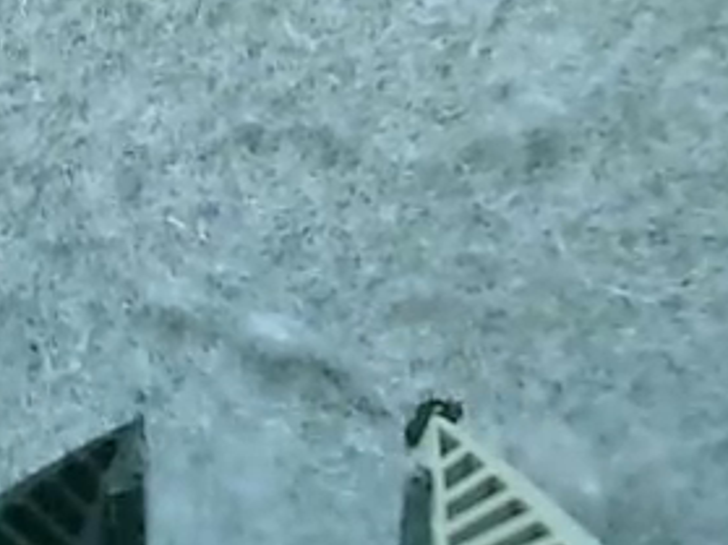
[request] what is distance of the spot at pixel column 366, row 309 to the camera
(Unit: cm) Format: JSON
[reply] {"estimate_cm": 15.6}
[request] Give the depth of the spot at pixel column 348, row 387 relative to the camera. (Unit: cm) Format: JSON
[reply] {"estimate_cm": 15.4}
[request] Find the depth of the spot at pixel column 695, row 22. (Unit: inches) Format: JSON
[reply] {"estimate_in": 6.1}
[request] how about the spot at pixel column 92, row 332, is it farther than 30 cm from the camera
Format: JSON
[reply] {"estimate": false}
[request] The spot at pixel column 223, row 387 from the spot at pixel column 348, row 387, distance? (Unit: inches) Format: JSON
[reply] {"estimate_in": 0.7}
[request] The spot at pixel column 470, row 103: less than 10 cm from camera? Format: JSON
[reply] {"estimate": false}
